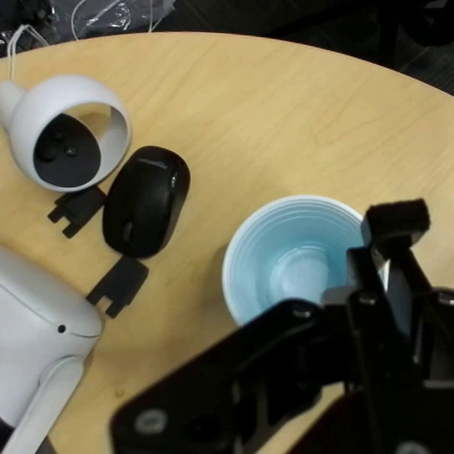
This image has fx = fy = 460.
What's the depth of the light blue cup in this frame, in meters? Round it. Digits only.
0.36
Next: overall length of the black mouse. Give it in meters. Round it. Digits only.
0.09
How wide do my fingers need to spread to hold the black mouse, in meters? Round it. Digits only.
0.06
